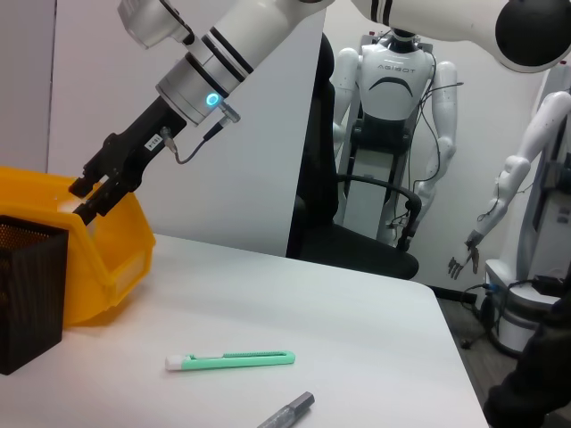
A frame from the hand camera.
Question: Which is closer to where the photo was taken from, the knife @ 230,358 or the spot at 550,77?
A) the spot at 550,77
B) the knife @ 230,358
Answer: B)

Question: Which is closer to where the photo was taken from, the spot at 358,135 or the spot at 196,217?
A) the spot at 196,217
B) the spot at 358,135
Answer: A)

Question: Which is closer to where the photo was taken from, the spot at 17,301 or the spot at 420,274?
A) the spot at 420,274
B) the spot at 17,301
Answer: B)

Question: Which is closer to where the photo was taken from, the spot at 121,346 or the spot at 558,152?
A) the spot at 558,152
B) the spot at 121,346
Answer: B)

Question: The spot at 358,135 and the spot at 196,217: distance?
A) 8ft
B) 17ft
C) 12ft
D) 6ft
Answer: D)

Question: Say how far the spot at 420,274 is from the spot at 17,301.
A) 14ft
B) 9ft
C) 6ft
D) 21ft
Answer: B)

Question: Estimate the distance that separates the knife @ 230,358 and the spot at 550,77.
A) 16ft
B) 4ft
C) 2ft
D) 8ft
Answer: D)

